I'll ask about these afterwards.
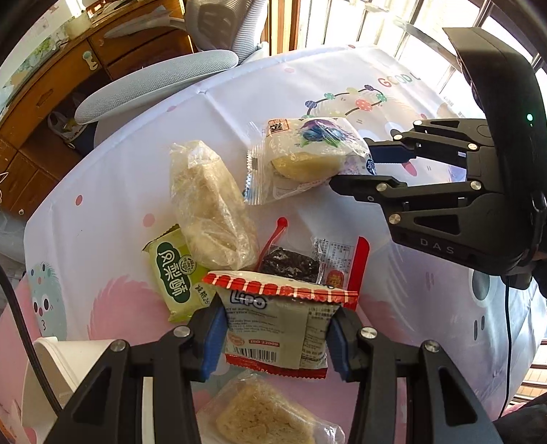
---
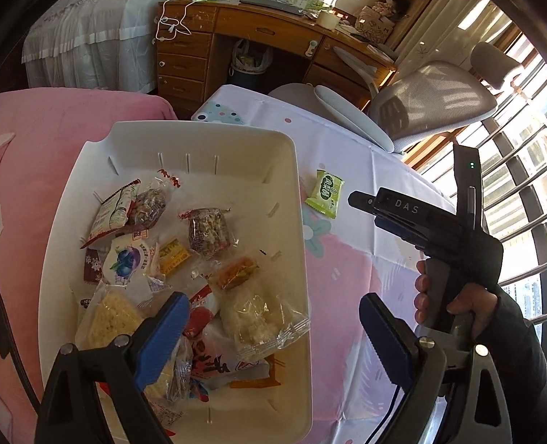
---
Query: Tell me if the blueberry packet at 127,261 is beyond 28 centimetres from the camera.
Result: Nope.
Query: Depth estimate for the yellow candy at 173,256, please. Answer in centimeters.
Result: 22.1
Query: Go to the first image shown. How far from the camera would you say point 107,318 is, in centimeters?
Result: 14.5
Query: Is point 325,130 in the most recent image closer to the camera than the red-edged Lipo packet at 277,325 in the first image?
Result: Nope.
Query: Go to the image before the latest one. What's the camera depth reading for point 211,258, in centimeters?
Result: 11.8
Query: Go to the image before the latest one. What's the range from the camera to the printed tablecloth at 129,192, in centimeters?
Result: 18.2
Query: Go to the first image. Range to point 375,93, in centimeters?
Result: 22.6
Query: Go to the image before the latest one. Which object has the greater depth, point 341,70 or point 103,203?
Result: point 341,70
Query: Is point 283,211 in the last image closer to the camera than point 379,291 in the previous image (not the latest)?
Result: Nope.
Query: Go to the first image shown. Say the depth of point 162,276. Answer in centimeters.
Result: 14.1
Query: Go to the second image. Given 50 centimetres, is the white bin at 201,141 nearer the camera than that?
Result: Yep.
